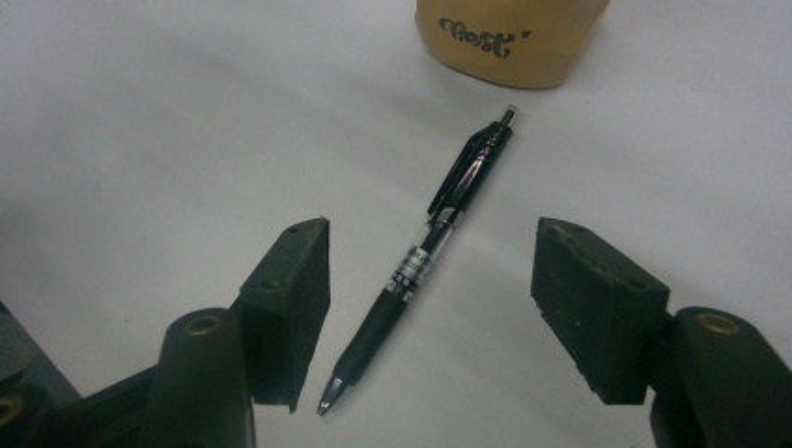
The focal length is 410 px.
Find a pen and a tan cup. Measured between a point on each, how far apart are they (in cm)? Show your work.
Pen: at (482, 150), depth ~ 17.2 cm
Tan cup: at (512, 42), depth ~ 15.6 cm
Offset across the image ~ 4.0 cm
Depth offset = 17.2 - 15.6 = 1.6 cm
Total distance = sqrt(offset across the image**2 + depth offset**2) = sqrt(4.0**2 + 1.6**2) = 4.3 cm
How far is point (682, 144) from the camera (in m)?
0.161
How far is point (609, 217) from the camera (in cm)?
15.9
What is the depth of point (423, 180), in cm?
18.4
